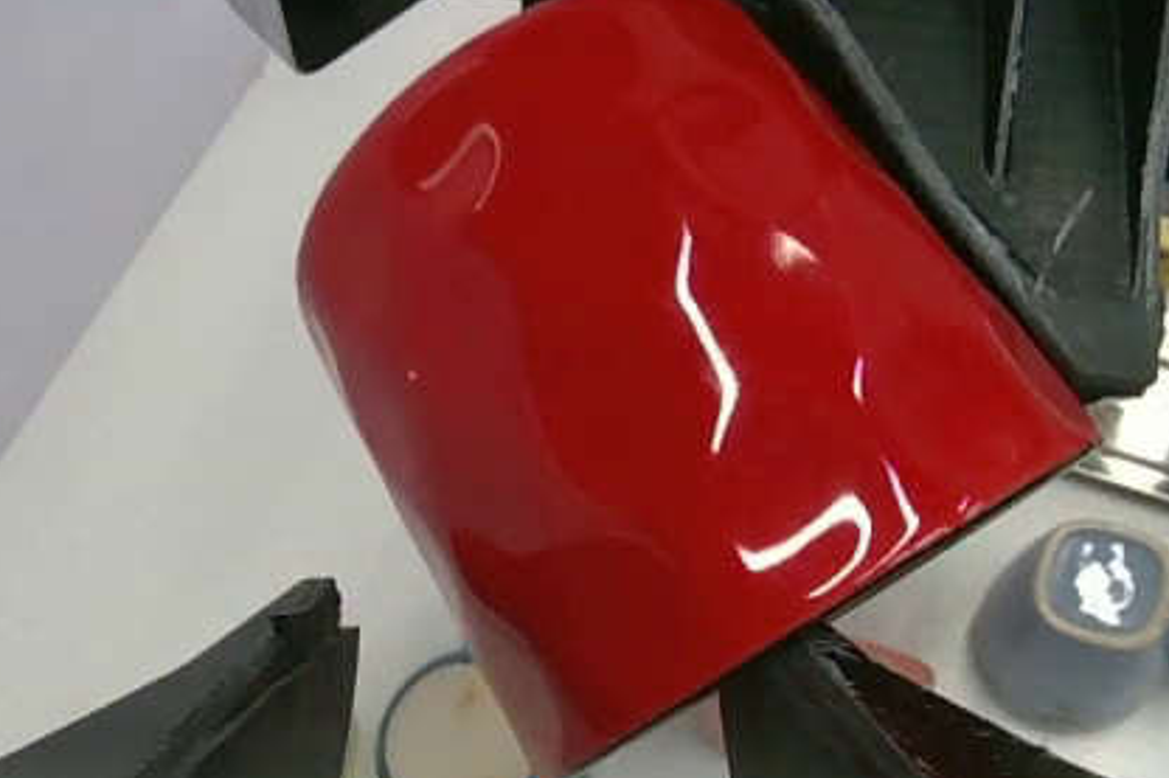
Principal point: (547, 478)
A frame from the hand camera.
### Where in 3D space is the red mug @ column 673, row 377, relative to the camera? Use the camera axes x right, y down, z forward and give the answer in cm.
(1.4, -1.1, 12.1)

